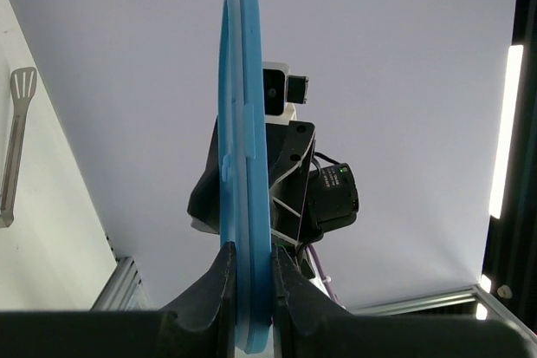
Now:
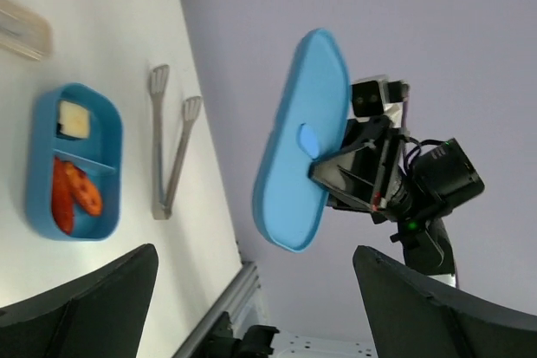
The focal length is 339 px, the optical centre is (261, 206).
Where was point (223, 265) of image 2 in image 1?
[94, 266]
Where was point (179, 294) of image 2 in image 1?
hidden
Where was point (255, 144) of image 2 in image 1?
[116, 126]
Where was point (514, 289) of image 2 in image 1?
[371, 243]
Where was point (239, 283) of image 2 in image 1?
[116, 283]
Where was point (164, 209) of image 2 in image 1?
[2, 214]
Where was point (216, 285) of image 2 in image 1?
[89, 291]
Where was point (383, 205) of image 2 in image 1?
moved
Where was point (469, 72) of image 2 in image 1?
[324, 50]
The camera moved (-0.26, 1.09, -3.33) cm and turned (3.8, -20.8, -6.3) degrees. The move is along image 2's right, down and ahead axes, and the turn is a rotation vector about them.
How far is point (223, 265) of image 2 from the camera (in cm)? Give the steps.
Same point in image 1: (94, 266)
Lens distortion: small
Corrected for the turn = (94, 266) rotated by (-3.8, 20.8, 6.3) degrees = (222, 272)
Shift in y = 272 - 265 = 7 px, too small to triangulate
Estimated depth ≈ 78.7 cm
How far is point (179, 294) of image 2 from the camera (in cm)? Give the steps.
Same point in image 1: hidden, so can't triangulate
Estimated depth ≈ 62.2 cm
